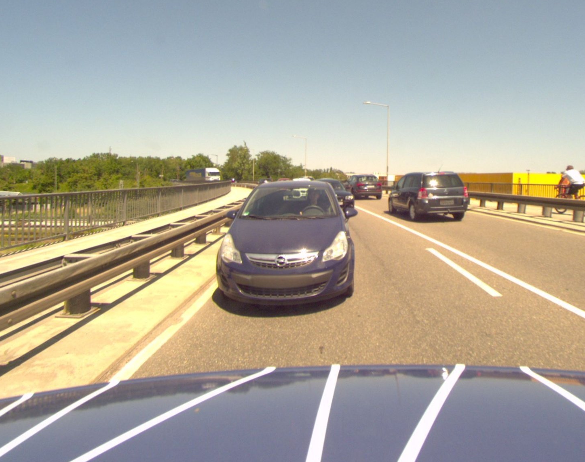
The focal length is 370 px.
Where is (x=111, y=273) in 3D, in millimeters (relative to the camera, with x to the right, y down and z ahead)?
(-1847, 417, 4191)

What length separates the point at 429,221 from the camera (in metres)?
10.9

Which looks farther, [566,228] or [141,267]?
[566,228]

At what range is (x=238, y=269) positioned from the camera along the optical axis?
13.6 ft

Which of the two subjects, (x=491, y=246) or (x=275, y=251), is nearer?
(x=275, y=251)

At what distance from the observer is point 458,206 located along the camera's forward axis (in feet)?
33.6

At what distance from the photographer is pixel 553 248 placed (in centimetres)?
741

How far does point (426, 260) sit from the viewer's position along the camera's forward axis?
7047 mm

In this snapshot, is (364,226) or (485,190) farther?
(485,190)

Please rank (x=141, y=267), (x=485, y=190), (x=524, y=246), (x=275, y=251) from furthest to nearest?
1. (x=485, y=190)
2. (x=524, y=246)
3. (x=141, y=267)
4. (x=275, y=251)

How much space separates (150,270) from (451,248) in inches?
240

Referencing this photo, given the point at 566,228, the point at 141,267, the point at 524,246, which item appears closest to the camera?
the point at 141,267

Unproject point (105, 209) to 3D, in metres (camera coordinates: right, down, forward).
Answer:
(-4.46, -0.56, 9.58)

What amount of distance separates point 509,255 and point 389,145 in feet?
97.7

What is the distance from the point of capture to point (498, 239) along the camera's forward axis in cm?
875

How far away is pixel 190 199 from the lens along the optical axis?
16114 millimetres

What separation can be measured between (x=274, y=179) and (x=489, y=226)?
70055 mm

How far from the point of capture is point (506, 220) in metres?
11.7

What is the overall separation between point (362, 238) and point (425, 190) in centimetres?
255

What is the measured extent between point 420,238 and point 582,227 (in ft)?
15.6

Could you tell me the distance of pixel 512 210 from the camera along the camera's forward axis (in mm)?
14453

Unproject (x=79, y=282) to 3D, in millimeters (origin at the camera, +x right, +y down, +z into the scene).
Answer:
(-1885, 441, 3672)

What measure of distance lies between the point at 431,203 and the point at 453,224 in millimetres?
1786
